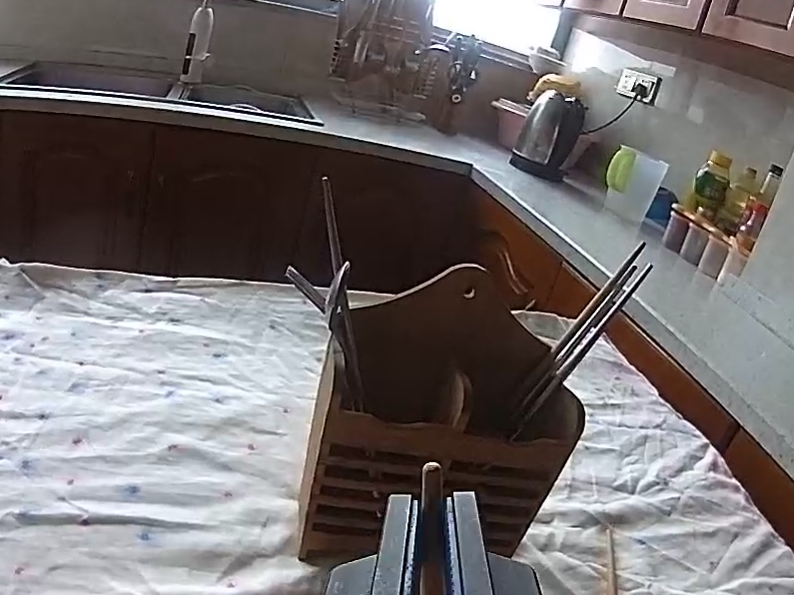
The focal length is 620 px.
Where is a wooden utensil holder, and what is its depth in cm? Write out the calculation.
Pixel: (451, 323)
Edge pixels: (313, 418), (581, 406)
Apparent span = sqrt((581 - 313)**2 + (418 - 406)**2) = 268 px
Physical span ~ 15.6 cm
Distance from the camera = focal length * physical span / apparent span = 620 * 15.6 / 268 = 36.1 cm
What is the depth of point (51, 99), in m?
1.00
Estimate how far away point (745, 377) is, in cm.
72.0
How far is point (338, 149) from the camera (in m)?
1.27
